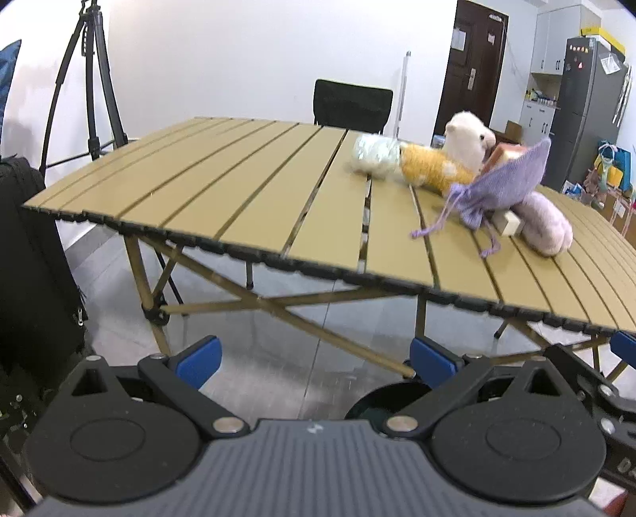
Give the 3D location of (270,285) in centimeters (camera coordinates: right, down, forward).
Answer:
(-14.7, 5.9, 93.8)

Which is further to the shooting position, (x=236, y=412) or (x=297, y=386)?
(x=297, y=386)

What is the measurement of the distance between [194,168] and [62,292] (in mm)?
465

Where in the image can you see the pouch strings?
(440, 224)

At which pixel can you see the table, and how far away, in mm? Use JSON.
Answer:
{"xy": [254, 207], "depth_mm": 282}

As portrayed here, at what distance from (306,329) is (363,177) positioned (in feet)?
0.69

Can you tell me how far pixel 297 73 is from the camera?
1.55 meters

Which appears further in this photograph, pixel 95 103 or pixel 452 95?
pixel 452 95

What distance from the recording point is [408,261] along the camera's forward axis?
0.23 metres

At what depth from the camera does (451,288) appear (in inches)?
8.36

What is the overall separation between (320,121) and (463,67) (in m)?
3.21

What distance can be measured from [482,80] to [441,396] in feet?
14.53

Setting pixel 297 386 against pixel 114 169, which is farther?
pixel 297 386

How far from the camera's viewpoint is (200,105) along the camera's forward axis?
175.5 cm

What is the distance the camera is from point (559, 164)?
198.1 cm

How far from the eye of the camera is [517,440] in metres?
0.04

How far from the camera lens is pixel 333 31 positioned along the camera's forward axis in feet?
4.46

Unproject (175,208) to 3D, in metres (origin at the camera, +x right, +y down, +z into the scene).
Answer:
(-0.140, -0.058, 0.267)

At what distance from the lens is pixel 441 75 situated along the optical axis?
1391 mm
